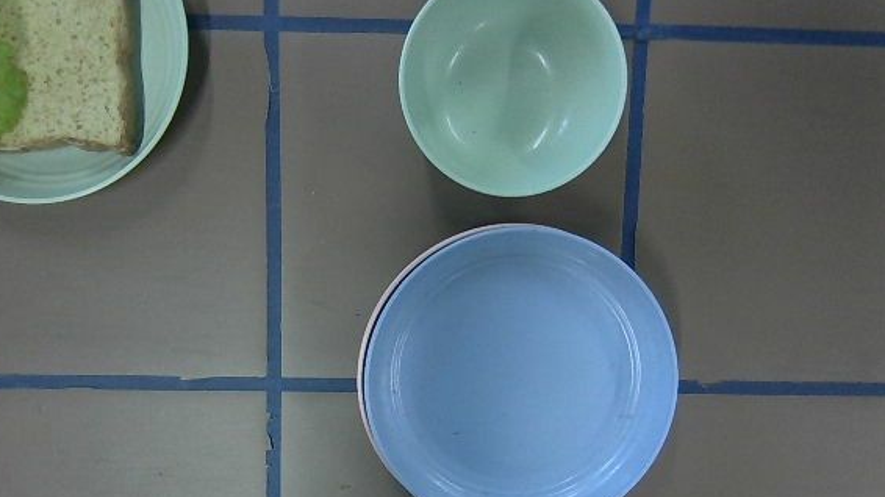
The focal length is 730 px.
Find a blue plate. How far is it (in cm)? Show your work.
Pixel: (518, 382)
Edge pixels: (408, 268), (629, 489)
Span in the image = sqrt((629 - 408)^2 + (489 - 268)^2) = 313 px
Physical span: about 20.9 cm
Distance = focal length * physical span / span in the image = 730 * 20.9 / 313 = 48.7 cm
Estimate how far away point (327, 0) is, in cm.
46.1
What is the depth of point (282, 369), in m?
0.503
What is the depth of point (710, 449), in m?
0.521
